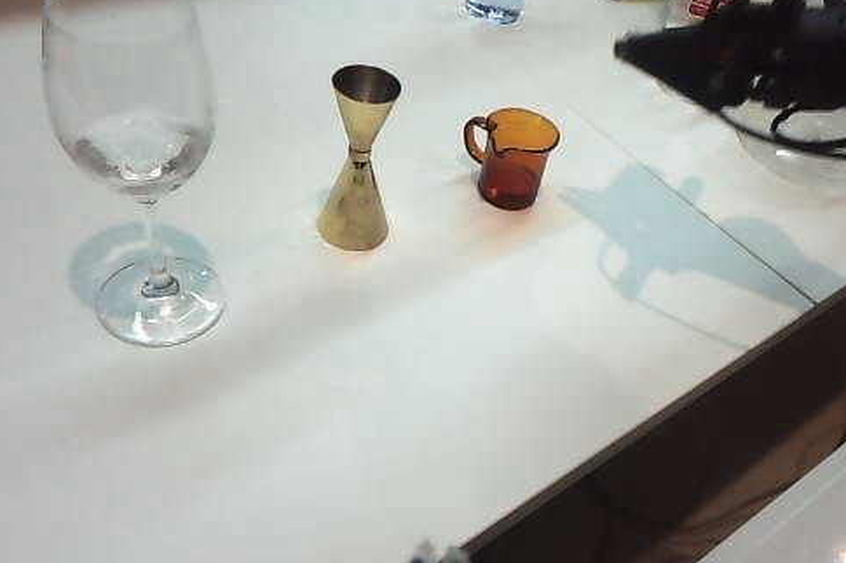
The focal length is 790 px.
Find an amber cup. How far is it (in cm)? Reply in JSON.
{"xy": [522, 138], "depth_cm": 62.8}
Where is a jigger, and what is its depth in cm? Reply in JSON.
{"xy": [351, 218], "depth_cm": 56.0}
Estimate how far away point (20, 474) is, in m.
0.410
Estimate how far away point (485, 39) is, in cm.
82.6
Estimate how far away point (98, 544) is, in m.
0.393
